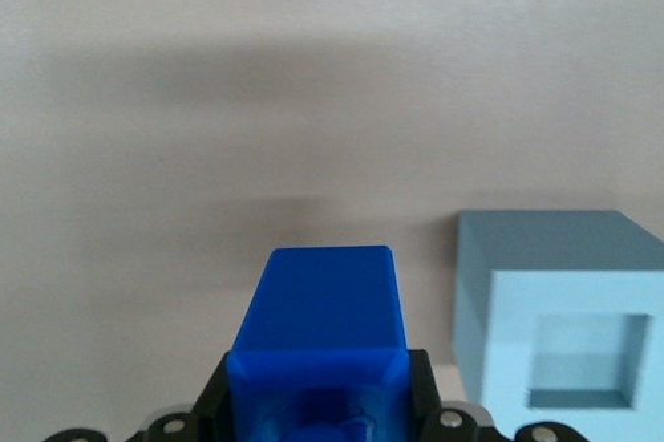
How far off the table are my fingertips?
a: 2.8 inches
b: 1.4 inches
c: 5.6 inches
c
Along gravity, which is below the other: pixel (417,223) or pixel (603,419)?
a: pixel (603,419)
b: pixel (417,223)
b
